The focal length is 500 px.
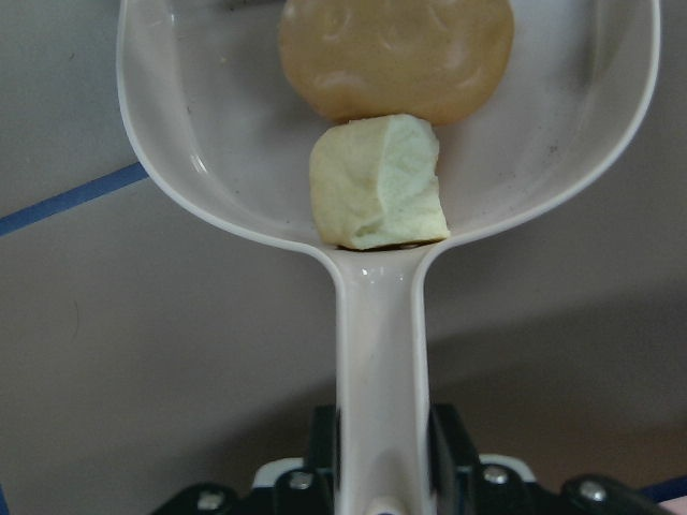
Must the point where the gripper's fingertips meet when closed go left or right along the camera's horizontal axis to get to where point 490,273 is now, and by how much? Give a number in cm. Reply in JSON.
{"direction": "right", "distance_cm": 5.9}

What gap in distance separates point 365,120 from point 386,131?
0.52 inches

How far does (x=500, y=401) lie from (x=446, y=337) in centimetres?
4.0

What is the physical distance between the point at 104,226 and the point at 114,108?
66 mm

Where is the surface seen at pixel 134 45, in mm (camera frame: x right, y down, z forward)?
(-100, -101, 237)

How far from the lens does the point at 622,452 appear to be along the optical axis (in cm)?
23.2

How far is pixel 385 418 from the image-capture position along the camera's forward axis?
16.4 centimetres

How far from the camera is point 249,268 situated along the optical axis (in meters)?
0.265

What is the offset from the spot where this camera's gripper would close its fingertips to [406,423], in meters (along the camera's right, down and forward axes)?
(0.008, -0.004, 0.002)

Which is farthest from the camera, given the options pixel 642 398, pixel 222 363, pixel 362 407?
pixel 222 363

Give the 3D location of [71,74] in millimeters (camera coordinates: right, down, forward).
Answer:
(-157, -105, 284)

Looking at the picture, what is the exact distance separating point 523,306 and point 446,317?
37mm

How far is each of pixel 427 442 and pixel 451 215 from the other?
4.84 inches

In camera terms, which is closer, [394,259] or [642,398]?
[394,259]

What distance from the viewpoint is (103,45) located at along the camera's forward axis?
281 millimetres

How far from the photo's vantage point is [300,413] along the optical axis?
259 millimetres

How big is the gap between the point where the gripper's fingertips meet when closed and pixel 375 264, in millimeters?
60

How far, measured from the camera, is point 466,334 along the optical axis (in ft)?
0.805

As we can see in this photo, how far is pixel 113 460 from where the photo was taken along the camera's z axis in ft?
0.905

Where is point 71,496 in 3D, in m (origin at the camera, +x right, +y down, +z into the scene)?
(-0.155, 0.135, 0.280)

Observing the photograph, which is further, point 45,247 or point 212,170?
point 45,247

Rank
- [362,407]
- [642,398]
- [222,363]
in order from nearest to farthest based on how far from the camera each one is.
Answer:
[362,407], [642,398], [222,363]

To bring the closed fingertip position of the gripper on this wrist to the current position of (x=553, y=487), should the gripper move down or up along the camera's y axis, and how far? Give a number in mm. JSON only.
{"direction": "down", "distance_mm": 52}

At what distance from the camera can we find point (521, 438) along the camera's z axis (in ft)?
0.788

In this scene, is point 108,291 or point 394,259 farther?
point 108,291

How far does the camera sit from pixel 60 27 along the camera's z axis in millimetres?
286

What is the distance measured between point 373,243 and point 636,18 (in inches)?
5.93
